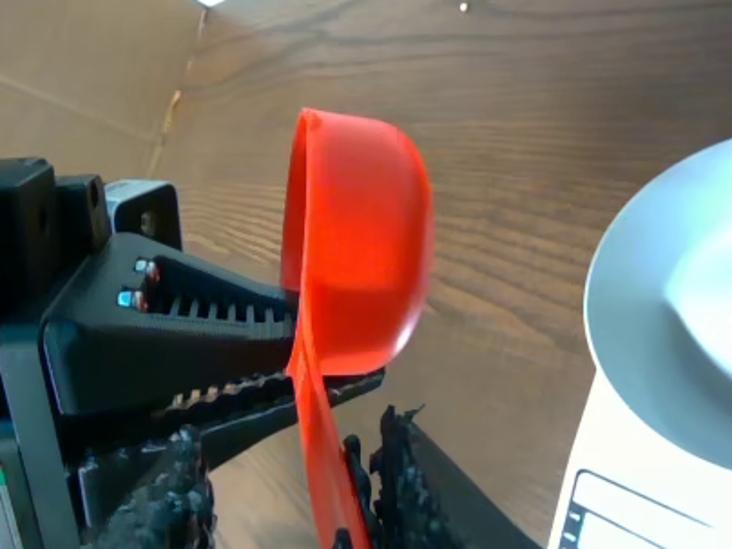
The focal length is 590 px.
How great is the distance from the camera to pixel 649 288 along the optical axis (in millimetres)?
269

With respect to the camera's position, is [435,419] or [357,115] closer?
[435,419]

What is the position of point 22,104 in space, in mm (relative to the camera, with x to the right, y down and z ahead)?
(-448, -224, 708)

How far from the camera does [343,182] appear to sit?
0.366 ft

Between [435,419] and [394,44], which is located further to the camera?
[394,44]

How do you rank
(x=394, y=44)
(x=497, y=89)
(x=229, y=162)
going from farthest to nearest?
(x=229, y=162), (x=394, y=44), (x=497, y=89)

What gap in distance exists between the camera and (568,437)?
33.2 cm

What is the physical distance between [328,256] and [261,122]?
57.6 centimetres

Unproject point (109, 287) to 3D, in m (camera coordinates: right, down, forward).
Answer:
(-0.058, 0.003, 0.127)

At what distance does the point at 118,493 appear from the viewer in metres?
0.120

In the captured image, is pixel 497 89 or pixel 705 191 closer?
pixel 705 191

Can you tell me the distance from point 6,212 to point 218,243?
543 mm

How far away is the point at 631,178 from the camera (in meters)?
0.345

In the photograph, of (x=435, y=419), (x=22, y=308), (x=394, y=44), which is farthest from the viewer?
(x=394, y=44)

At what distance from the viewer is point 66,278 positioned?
0.423ft

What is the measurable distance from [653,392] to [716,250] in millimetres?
69

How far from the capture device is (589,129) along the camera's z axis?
370 mm

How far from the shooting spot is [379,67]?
52.4 centimetres

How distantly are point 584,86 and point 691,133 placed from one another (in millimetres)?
74

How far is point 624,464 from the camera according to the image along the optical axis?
0.289m

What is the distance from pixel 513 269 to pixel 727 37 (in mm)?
160

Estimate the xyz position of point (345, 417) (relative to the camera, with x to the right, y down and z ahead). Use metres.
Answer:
(-0.017, 0.108, 0.447)

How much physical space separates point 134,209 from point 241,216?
0.444 m
